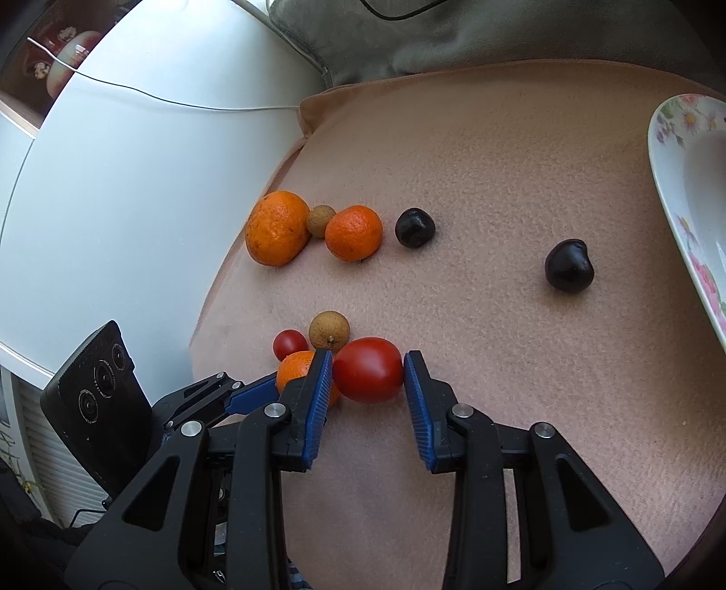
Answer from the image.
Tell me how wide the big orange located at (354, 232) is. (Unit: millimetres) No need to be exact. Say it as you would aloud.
Forty-one millimetres
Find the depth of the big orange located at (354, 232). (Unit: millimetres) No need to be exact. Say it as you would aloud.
One hundred eighty millimetres
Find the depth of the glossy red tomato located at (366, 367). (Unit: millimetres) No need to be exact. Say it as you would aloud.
One hundred seventeen millimetres
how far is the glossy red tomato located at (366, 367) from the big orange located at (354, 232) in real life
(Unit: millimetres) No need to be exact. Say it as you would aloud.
Ninety-five millimetres
